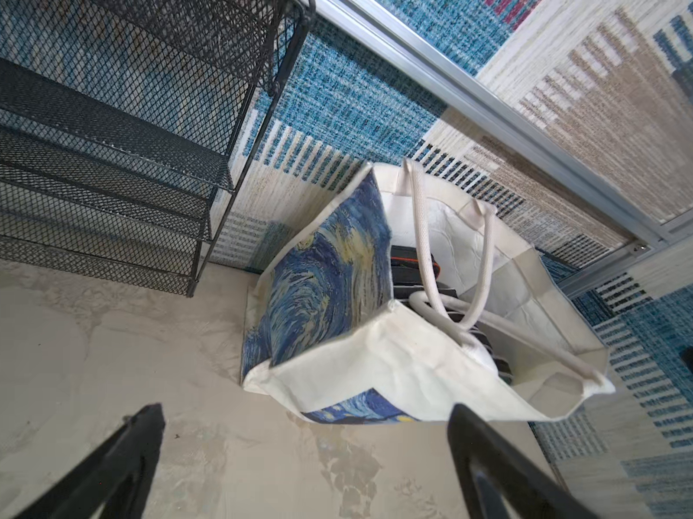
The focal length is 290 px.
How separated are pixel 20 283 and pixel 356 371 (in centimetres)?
40.1

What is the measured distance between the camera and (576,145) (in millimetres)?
445

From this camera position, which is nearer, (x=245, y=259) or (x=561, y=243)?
(x=245, y=259)

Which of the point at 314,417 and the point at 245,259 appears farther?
the point at 245,259

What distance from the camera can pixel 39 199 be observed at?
0.33m

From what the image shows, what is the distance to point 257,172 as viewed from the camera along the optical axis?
1.332ft

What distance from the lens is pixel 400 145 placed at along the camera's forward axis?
1.355 ft

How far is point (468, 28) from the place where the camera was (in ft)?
1.03

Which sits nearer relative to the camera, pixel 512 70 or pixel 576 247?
pixel 512 70

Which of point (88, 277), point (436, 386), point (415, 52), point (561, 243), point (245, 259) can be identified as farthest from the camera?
point (561, 243)

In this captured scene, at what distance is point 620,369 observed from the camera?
2.265ft

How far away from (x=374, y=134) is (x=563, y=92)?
224 mm

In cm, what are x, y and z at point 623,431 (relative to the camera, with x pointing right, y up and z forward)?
(54.0, -31.9, 66.3)

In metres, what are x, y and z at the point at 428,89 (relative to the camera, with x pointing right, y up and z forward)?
(0.084, 0.169, 0.317)

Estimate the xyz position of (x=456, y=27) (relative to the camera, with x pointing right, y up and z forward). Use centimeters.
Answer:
(11.1, 22.3, 31.1)

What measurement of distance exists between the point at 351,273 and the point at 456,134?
10.00 inches

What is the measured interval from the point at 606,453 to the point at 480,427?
32.64 inches

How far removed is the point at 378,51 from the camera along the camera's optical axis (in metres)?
0.28

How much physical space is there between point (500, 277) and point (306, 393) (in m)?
0.34

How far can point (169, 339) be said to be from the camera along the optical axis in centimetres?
35.7

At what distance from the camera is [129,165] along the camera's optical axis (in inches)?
13.52

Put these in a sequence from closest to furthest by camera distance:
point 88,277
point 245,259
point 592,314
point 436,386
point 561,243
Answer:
point 436,386, point 88,277, point 245,259, point 561,243, point 592,314

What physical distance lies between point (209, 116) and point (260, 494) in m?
0.42
